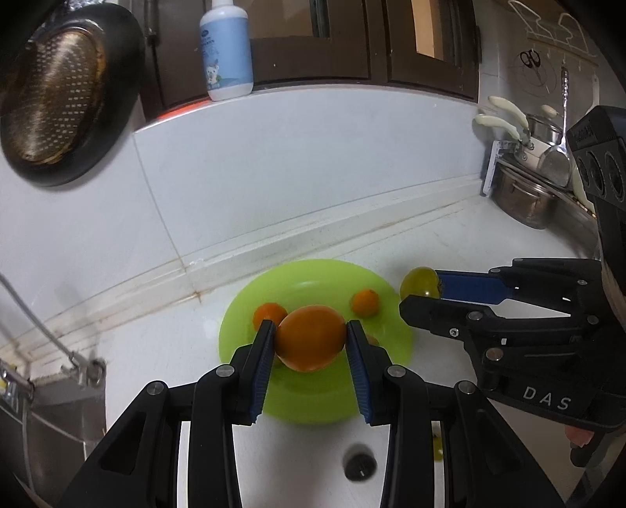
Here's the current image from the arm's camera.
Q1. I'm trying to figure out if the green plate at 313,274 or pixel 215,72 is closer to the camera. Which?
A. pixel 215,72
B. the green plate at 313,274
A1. A

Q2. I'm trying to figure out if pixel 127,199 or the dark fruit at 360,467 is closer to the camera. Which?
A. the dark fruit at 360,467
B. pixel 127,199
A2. A

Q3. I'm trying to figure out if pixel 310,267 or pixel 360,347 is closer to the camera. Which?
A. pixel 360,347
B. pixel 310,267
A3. A

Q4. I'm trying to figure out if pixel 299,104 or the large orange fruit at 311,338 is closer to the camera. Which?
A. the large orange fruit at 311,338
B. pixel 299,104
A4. A

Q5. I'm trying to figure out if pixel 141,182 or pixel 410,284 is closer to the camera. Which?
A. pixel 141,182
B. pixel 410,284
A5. B

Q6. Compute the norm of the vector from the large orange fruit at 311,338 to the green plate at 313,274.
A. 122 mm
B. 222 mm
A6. B

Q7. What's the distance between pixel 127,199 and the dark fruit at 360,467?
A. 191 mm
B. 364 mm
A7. B

